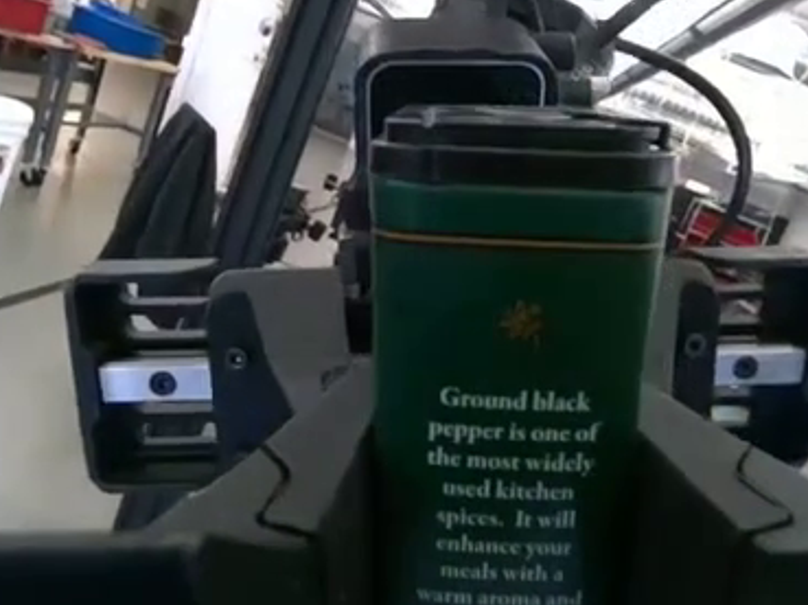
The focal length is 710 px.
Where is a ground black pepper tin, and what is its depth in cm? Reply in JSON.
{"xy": [526, 275], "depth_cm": 7.0}
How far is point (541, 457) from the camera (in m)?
0.07
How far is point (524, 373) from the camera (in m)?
0.07
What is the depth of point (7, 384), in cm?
249.6
